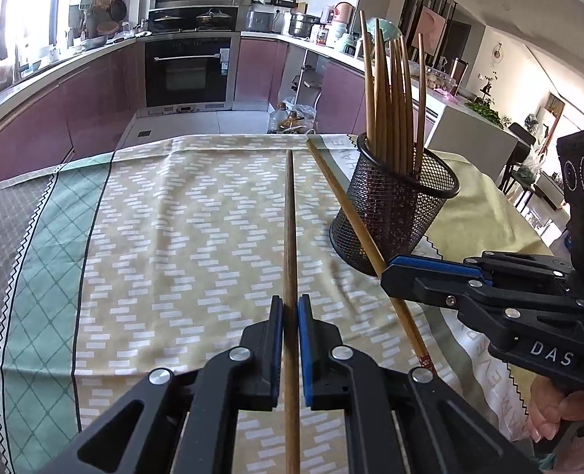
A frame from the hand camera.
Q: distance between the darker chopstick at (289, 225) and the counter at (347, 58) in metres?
1.174 metres.
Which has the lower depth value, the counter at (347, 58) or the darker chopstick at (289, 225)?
The darker chopstick.
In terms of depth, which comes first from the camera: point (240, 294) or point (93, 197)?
Point (240, 294).
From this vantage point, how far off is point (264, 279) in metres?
0.198 metres.
